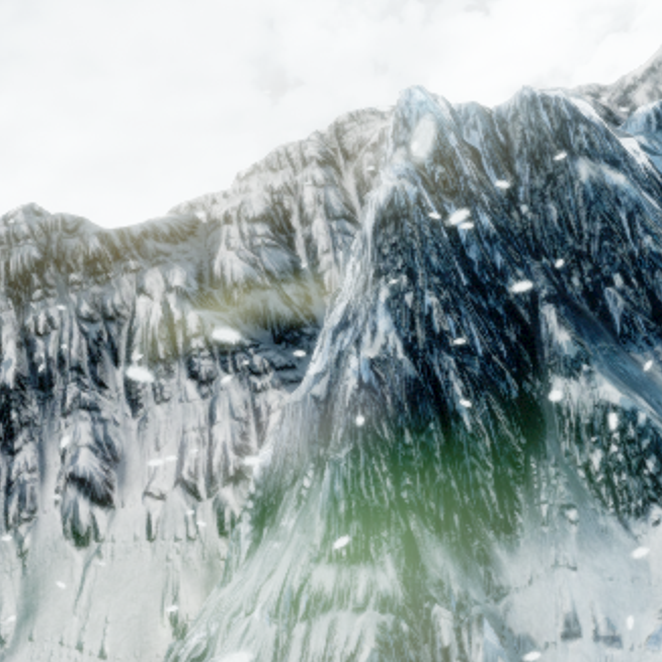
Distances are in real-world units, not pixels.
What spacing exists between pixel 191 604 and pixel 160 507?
47.9 inches

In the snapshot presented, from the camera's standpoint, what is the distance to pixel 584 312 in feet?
19.9

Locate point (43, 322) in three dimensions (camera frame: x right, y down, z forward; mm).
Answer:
(-3851, -102, 8226)

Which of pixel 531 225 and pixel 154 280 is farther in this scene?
pixel 154 280

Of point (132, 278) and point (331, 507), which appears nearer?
point (331, 507)

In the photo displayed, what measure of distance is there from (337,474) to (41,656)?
11.4 ft

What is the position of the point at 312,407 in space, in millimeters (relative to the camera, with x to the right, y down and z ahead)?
(-191, 698, 5772)

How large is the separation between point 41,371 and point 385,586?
5.50 metres

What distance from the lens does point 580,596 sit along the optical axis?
4.10 metres

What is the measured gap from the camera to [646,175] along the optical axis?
24.1ft

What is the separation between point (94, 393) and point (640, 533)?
5981mm

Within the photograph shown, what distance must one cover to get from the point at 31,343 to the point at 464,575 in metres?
6.21

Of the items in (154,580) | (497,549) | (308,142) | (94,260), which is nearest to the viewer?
(497,549)

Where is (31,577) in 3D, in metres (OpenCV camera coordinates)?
(-3.17, 2.61, 6.34)

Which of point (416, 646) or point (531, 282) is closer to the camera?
point (416, 646)

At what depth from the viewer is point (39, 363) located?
7.86m

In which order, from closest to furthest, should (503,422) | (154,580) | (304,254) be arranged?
1. (503,422)
2. (154,580)
3. (304,254)

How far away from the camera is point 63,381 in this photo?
7.78m

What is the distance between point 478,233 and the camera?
675 cm

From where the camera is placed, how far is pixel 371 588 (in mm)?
4307

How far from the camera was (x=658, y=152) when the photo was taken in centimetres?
809

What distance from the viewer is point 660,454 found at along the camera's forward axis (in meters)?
4.69

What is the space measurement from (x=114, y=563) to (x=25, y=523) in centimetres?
126
